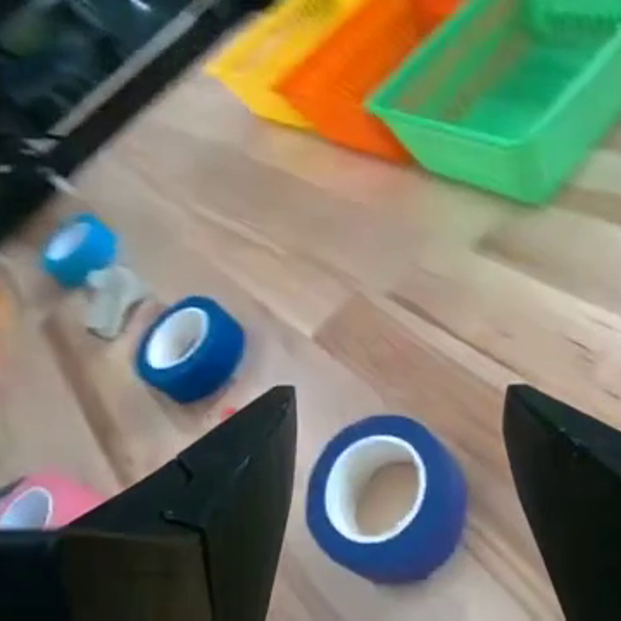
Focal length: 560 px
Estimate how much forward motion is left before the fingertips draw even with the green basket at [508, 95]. 28.7cm.
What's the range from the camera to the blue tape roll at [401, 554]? 20.0cm.
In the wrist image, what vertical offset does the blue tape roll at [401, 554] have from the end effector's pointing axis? 9.7cm down.
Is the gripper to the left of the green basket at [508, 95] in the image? Yes.
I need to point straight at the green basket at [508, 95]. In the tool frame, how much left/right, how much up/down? 8.5cm right and 6.0cm up.
